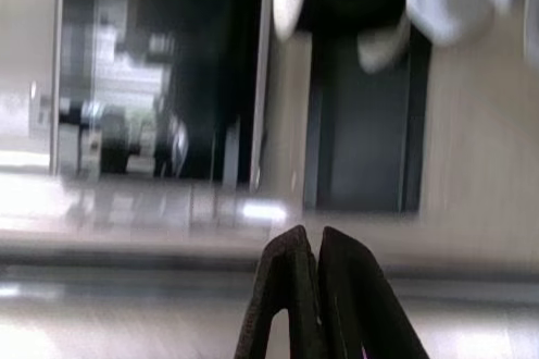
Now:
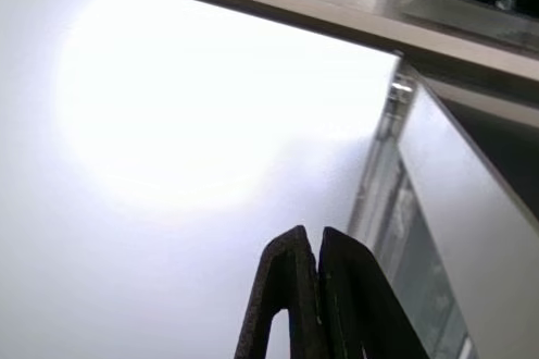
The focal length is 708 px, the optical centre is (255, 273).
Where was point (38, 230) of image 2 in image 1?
out of view
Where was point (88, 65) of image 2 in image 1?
out of view
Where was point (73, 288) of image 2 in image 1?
out of view
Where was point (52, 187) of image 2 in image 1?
out of view
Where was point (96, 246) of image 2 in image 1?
out of view
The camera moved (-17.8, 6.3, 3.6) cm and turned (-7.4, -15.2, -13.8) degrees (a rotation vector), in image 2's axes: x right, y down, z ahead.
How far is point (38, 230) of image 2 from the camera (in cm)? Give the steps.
Same point in image 1: out of view, so can't triangulate
Depth ≈ 72.6 cm
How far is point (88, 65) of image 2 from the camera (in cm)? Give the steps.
Same point in image 1: out of view, so can't triangulate
Depth ≈ 67.6 cm
